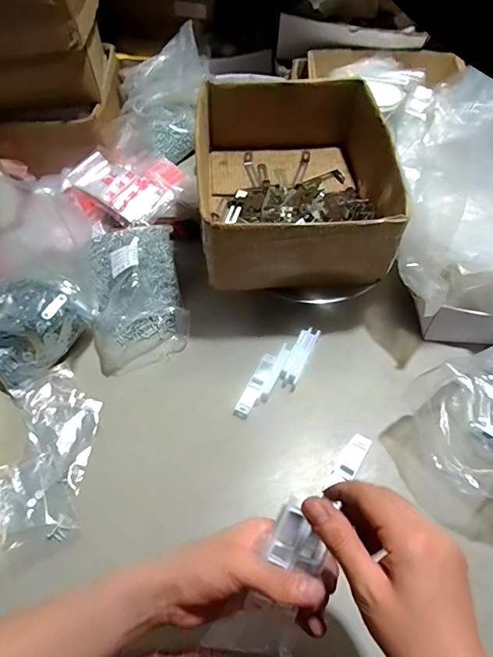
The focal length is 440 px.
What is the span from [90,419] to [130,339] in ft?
0.419

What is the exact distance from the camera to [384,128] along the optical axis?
1.982ft

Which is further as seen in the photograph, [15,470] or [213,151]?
[213,151]

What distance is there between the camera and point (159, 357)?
0.622 metres

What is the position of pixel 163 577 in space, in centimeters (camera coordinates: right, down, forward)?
(-6.1, 18.4, 32.3)

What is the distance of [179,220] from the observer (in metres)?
0.745

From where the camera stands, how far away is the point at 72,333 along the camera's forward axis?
589 mm

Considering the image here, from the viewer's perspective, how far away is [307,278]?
1.926 feet

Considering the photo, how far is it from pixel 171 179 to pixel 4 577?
642mm

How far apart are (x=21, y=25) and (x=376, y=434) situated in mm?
737

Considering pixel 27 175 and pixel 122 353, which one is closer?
pixel 122 353

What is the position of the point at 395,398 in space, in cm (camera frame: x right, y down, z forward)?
(20.1, 9.5, 59.1)

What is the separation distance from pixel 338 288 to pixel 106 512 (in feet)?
1.349

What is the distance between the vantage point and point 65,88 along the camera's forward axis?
2.319 feet

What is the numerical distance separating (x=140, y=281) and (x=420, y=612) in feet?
1.701

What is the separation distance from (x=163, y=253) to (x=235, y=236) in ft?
0.624

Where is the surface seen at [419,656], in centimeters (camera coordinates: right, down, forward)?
(10.0, 18.9, 25.2)

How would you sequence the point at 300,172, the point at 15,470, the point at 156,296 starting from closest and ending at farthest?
the point at 15,470 < the point at 156,296 < the point at 300,172

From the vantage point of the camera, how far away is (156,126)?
0.810 meters

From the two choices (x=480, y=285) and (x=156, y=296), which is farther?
(x=156, y=296)

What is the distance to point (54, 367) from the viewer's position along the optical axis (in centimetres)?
60.0

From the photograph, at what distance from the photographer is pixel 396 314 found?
0.658m

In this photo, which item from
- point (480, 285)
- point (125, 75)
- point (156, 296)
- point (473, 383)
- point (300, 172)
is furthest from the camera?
point (125, 75)
